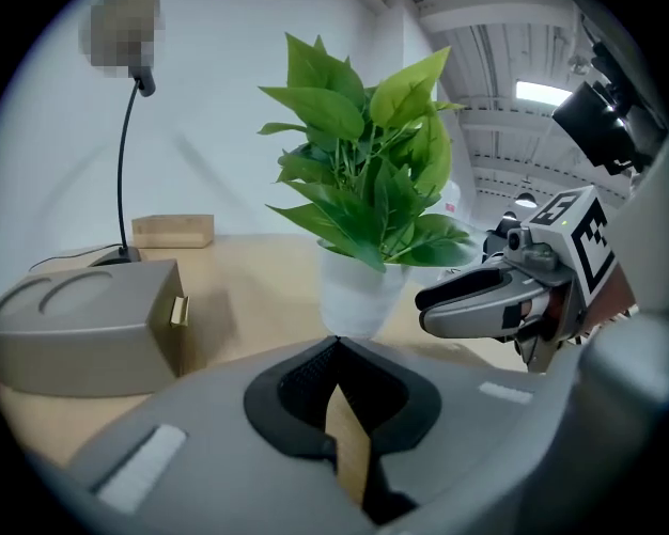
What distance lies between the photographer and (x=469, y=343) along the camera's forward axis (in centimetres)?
18.2

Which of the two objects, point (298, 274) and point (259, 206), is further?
point (259, 206)

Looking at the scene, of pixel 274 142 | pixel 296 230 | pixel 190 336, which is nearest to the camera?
pixel 190 336

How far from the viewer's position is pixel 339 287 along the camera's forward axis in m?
0.148

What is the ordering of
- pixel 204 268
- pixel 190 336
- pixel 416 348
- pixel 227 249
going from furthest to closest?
1. pixel 227 249
2. pixel 204 268
3. pixel 416 348
4. pixel 190 336

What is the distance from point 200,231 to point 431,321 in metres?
0.512

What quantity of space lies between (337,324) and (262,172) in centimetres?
62.6

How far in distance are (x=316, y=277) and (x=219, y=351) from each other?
21.2cm

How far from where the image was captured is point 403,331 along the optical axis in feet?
0.645

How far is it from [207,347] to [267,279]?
16.1cm

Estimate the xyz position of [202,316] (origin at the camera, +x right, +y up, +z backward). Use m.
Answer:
(-0.155, -0.059, -0.155)

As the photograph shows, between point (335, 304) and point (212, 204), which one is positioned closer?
point (335, 304)

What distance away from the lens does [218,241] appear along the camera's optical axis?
437mm

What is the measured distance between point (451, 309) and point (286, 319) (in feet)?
0.550

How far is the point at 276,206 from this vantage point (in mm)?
619

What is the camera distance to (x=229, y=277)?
0.254 metres

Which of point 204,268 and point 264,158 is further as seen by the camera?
point 264,158

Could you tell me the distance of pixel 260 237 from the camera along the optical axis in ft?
1.835

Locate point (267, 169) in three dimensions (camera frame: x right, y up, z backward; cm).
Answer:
(-26.0, 38.2, -54.0)

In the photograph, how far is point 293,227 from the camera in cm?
70.5

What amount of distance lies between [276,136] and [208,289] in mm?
627

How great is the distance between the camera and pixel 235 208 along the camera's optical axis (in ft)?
1.705

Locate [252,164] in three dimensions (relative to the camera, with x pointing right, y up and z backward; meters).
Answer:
(-0.305, 0.381, -0.499)
